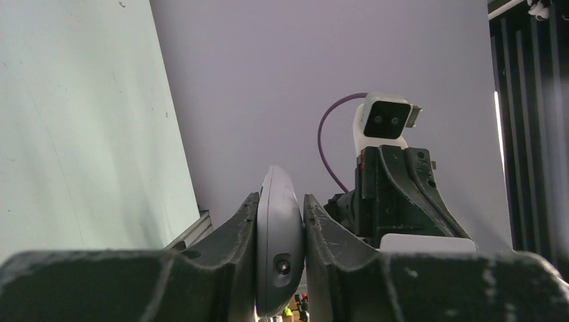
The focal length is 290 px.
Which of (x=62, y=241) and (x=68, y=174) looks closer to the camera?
(x=62, y=241)

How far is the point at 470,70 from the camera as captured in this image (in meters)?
0.821

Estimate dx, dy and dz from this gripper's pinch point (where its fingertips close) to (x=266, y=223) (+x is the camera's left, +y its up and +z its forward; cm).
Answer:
(0.6, -0.4, -4.2)

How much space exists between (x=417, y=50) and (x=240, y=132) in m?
0.572

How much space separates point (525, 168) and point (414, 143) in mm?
1871

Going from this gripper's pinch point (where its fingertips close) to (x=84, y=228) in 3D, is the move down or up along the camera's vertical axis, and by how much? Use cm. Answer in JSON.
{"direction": "down", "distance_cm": 8.7}

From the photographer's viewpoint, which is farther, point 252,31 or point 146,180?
point 252,31

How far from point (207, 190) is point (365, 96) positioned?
0.571 m

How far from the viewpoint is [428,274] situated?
3.2 centimetres

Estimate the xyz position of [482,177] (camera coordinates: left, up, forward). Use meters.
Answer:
(-0.582, -0.048, 0.853)

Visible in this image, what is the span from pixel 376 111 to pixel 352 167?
23.88 inches

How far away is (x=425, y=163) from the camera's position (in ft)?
0.885

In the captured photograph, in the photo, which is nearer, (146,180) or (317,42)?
(146,180)

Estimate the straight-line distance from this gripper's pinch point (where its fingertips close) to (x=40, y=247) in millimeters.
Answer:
409

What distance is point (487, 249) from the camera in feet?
2.880

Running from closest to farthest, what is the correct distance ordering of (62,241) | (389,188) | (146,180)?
1. (389,188)
2. (62,241)
3. (146,180)

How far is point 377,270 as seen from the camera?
4.0cm

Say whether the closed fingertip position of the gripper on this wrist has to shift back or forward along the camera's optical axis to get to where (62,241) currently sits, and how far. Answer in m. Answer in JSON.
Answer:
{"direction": "forward", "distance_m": 0.263}

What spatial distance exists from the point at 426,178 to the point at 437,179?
0.690 m

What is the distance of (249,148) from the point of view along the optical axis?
2.958 feet

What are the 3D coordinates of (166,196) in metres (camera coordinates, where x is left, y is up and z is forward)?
(0.299, -0.089, 0.718)

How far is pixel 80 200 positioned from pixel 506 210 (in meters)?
1.071

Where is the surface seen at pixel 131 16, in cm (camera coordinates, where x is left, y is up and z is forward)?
(38.5, 36.0, 71.0)

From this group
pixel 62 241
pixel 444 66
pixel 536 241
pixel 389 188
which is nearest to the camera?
pixel 389 188

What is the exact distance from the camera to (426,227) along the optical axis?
21.2 cm

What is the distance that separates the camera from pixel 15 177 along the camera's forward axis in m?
0.365

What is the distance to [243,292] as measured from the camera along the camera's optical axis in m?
0.079
